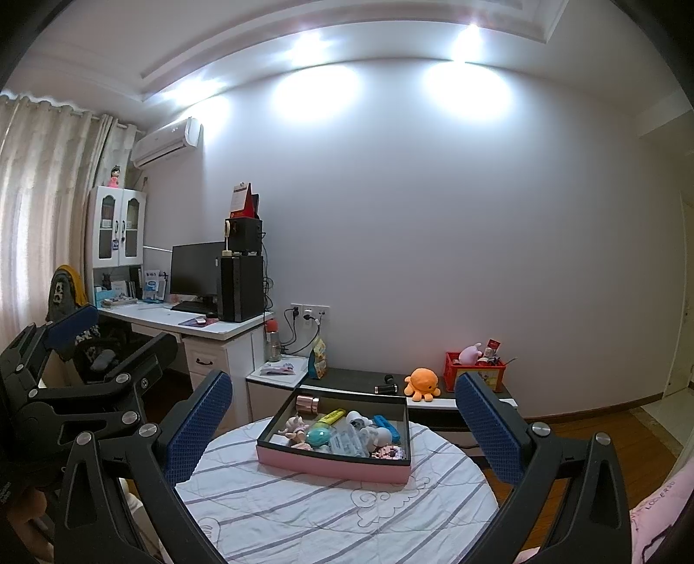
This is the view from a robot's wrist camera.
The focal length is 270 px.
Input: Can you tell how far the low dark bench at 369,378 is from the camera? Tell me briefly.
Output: About 1.50 m from the camera.
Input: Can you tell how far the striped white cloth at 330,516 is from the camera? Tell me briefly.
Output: About 0.31 m from the camera.
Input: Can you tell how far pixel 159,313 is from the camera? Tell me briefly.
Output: About 1.53 m from the camera.
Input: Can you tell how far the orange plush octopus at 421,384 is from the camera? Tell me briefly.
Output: About 1.25 m from the camera.
